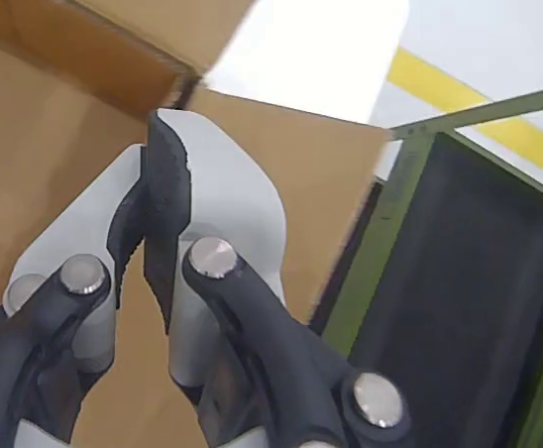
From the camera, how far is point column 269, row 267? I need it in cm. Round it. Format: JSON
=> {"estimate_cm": 11}
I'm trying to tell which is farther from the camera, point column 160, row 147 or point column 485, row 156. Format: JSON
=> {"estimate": "point column 485, row 156"}
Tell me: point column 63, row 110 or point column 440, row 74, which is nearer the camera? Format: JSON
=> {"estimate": "point column 63, row 110"}
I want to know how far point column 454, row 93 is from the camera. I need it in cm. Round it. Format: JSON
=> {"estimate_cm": 133}
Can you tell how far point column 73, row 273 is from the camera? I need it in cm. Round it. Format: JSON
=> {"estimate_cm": 8}
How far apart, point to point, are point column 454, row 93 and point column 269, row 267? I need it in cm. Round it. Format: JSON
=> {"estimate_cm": 136}
